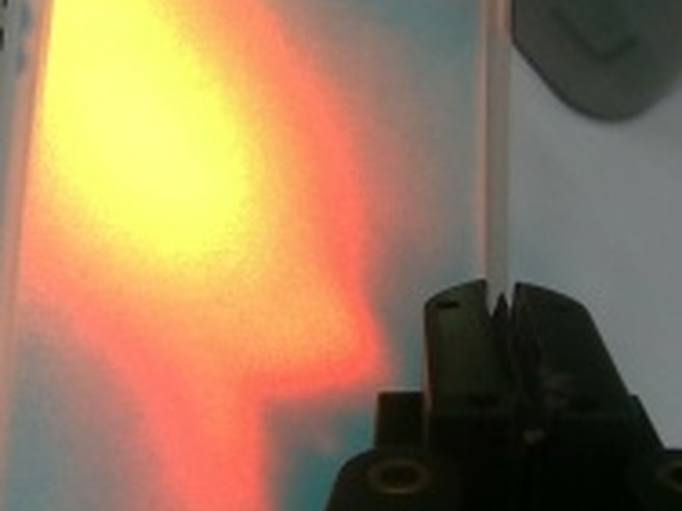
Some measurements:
* **the spot at pixel (288, 472) depth from viewpoint (millimeters):** 166
* **the spot at pixel (273, 433) distance from viewpoint (millimeters):** 168
* **lens-to-spot at pixel (560, 425) distance (millimeters):** 76
* **the spot at pixel (70, 85) distance to camera (millimeters):** 177
* **the spot at pixel (56, 172) depth from viewpoint (millimeters):** 174
* **the spot at pixel (640, 34) depth (millimeters):** 238
* **the spot at pixel (284, 422) depth (millimeters):** 168
